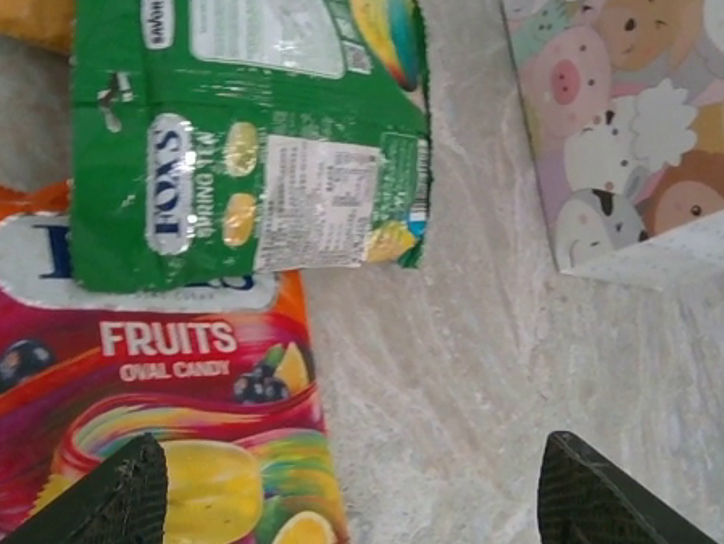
- measured depth of the surface at (65, 275): 179mm
- more distant: the surface at (384, 228) or the surface at (273, 25): the surface at (384, 228)
- the green packet at pixel (252, 120) depth: 209mm
- closer to camera (the surface at (176, 146) vs the surface at (574, 265)): the surface at (176, 146)
- estimated depth of the surface at (600, 467): 80mm
- the surface at (110, 105) camera distance: 190mm
